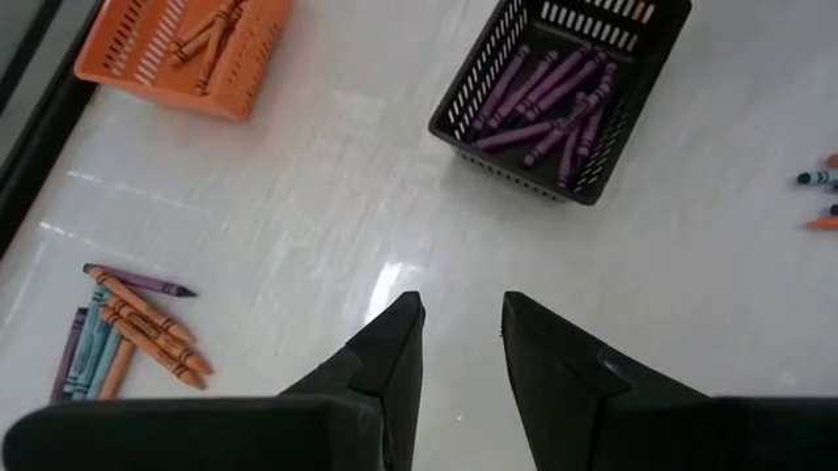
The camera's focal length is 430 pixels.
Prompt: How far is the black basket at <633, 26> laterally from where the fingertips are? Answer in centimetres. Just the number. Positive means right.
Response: 13.5

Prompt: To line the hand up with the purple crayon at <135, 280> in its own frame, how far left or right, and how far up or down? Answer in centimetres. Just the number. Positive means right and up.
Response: [-22.5, -8.1]

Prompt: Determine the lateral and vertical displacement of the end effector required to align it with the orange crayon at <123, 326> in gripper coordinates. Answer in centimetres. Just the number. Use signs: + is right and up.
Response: [-22.0, -10.3]

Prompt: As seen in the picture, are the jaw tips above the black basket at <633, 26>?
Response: no

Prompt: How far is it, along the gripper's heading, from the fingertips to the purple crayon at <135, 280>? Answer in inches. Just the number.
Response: 7.3

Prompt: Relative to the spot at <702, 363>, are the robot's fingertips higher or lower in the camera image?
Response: higher

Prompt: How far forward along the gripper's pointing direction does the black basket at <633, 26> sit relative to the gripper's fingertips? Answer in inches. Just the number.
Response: 9.0

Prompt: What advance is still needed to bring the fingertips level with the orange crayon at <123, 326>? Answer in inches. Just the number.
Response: 6.2

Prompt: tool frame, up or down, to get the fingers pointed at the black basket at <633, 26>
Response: up

